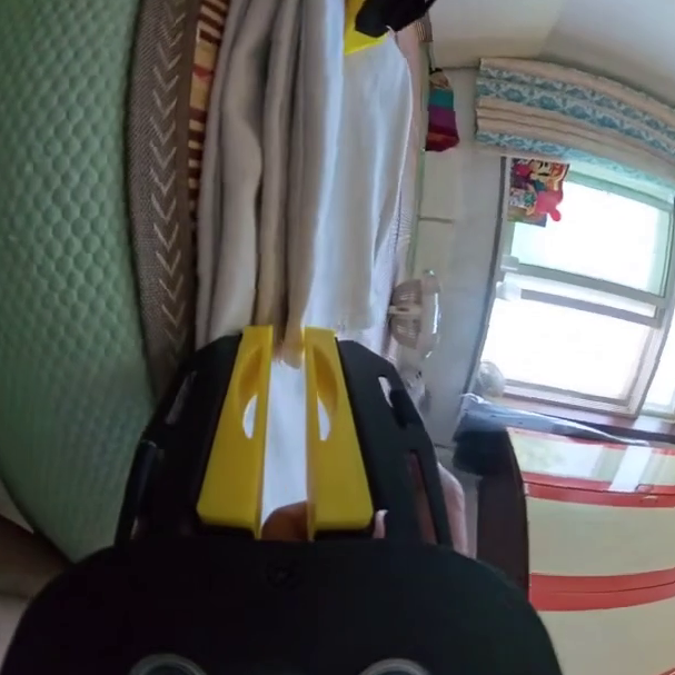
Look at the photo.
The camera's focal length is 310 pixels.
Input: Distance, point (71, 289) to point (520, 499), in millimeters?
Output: 2097 millimeters
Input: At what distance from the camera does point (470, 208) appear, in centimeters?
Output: 222.2 centimeters
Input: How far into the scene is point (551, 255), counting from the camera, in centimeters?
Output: 244.4 centimeters
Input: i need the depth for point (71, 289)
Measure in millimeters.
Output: 126 millimeters
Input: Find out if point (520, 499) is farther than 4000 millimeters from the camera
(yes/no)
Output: no
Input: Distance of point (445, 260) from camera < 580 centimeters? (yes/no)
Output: yes
